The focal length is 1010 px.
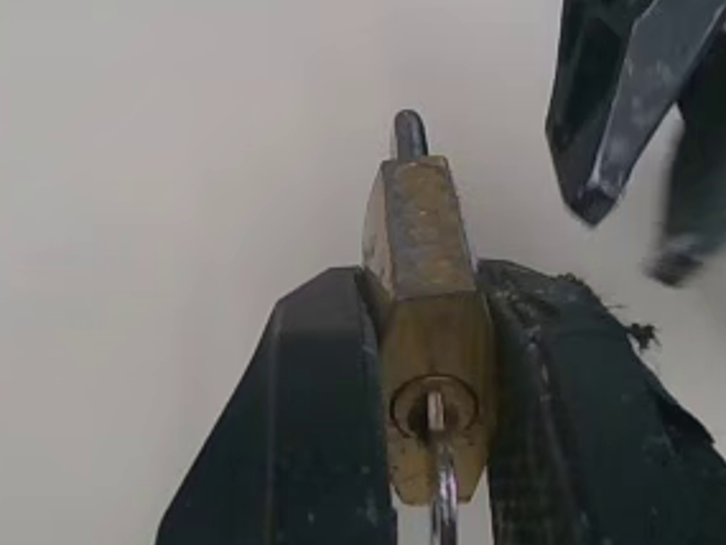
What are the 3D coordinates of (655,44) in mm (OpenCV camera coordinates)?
(35, -27, 118)

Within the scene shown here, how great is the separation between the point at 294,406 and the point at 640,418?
2.4 cm

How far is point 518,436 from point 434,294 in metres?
0.01

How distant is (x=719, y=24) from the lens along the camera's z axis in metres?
0.12

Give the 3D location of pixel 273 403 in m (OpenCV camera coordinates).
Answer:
(-0.006, 0.009, 0.073)

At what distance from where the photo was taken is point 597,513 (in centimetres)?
6.5

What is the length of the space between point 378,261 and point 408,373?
0.050 ft

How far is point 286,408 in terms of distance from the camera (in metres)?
0.07

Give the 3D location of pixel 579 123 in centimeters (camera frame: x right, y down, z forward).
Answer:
(2.6, -1.8, 11.9)

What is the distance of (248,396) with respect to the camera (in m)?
0.08

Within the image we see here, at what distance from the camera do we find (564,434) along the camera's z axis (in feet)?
0.23

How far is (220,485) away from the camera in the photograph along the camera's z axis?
6.8cm

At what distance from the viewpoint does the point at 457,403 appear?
0.09 m

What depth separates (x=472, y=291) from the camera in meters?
0.09

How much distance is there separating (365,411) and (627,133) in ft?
0.19

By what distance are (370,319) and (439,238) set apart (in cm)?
1.4

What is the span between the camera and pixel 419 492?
0.10 metres
